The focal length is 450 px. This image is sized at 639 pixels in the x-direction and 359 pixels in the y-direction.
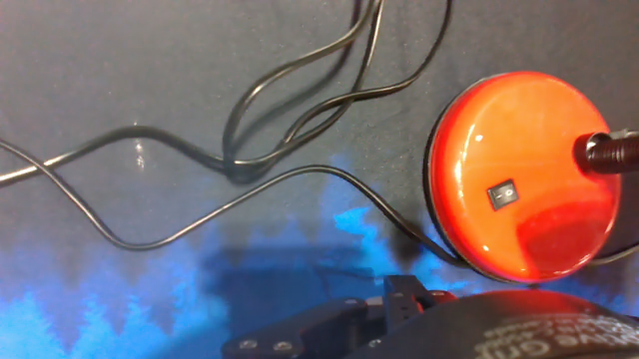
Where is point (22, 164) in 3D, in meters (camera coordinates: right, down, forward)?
(-0.153, -0.009, 0.229)

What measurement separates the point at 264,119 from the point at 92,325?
5.66 inches

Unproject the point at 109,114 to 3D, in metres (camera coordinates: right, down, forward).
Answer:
(-0.115, -0.036, 0.241)

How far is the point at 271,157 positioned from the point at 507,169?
150mm

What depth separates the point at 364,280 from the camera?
0.923 feet

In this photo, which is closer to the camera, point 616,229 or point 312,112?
point 312,112

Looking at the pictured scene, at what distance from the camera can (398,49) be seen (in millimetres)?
294

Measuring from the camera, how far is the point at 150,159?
24.7cm

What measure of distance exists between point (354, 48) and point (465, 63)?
0.081 metres

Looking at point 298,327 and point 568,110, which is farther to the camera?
point 568,110

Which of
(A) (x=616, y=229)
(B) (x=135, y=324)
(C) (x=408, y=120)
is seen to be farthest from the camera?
(A) (x=616, y=229)

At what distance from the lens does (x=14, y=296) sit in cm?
22.6

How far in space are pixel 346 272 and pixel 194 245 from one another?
0.303 ft

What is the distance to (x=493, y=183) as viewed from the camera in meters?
0.279

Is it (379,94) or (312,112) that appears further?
(379,94)

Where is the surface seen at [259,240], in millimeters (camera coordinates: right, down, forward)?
(-39, 35, 263)

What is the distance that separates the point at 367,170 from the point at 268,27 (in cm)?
10.5

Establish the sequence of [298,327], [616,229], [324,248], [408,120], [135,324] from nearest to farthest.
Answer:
[298,327] → [135,324] → [324,248] → [408,120] → [616,229]

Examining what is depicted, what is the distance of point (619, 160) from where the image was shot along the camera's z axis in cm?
27.0

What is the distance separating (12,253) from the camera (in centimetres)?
22.6

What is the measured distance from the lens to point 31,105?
0.756 feet

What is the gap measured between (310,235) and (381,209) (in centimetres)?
4.9

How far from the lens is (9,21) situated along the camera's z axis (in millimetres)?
228
